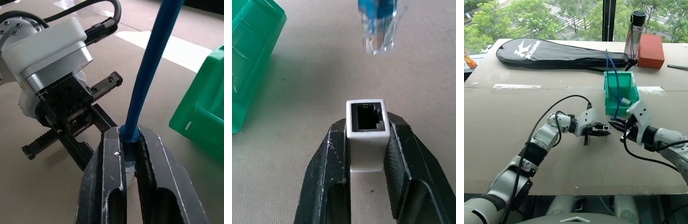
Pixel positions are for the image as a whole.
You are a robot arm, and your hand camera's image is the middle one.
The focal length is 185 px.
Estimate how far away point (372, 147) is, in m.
0.08
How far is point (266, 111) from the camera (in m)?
0.13
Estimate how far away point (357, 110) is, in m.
0.09
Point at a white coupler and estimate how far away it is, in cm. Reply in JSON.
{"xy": [367, 132], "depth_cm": 7.6}
